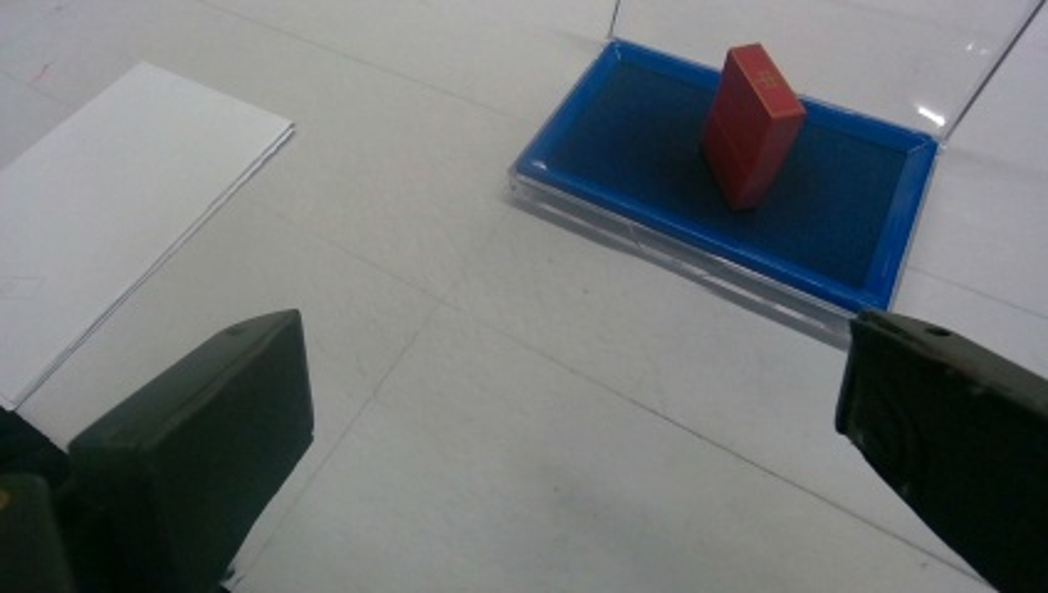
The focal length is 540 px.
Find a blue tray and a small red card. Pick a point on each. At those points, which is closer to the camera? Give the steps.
Blue tray: pixel (614, 154), depth ~ 20.4 cm
Small red card: pixel (755, 122), depth ~ 16.0 cm
Compare the depths: 16.0 < 20.4
Closer: small red card
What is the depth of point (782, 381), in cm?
17.3
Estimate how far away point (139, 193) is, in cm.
23.1
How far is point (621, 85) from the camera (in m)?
0.222
